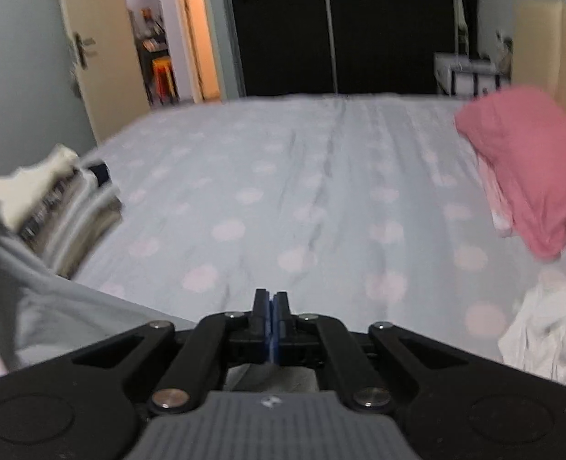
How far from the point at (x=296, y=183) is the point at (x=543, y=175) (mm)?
617 mm.
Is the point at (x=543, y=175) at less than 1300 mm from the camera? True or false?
True.
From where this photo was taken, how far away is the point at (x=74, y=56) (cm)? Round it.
166 cm.
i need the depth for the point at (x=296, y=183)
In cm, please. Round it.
87 cm.
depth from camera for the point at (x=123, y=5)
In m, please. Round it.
1.96 m.
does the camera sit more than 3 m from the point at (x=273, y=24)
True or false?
False.
